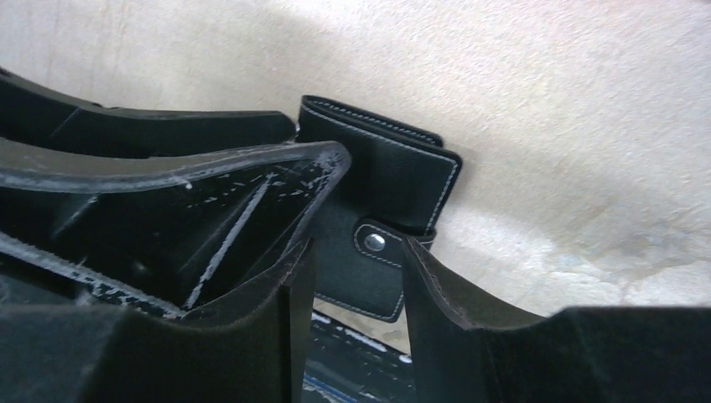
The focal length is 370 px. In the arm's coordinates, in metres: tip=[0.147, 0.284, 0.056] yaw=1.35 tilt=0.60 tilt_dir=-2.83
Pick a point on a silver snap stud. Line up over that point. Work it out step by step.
Silver snap stud: pixel (374, 241)
Where the gripper would land: (381, 215)
Error right in the image: about -0.003 m
Error up in the image: about -0.014 m
Image right, in the arm's axes = (cos(yaw), sin(yaw)) = (cos(1.35), sin(1.35)) = (0.219, 0.976)
Image up, in the arm's axes = (-sin(yaw), cos(yaw)) = (-0.976, 0.219)
Move = error right * image right + error up * image up = -0.003 * (0.219, 0.976) + (-0.014) * (-0.976, 0.219) = (0.013, -0.006) m
Goal = tip + move = (0.147, 0.284) + (0.013, -0.006) = (0.160, 0.278) m
Distance to move = sqrt(0.013^2 + (-0.006)^2) = 0.014 m
Lined up before the move (within 0.02 m)? 0.014 < 0.02, so yes
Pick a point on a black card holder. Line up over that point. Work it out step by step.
Black card holder: pixel (383, 205)
Where the gripper would land: (381, 215)
Error right in the image: about 0.001 m
Error up in the image: about 0.005 m
Image right, in the arm's axes = (cos(yaw), sin(yaw)) = (cos(1.35), sin(1.35)) = (0.219, 0.976)
Image up, in the arm's axes = (-sin(yaw), cos(yaw)) = (-0.976, 0.219)
Move = error right * image right + error up * image up = 0.001 * (0.219, 0.976) + 0.005 * (-0.976, 0.219) = (-0.005, 0.002) m
Goal = tip + move = (0.147, 0.284) + (-0.005, 0.002) = (0.142, 0.286) m
Distance to move = sqrt((-0.005)^2 + 0.002^2) = 0.005 m
Lined up before the move (within 0.02 m)? 0.005 < 0.02, so yes
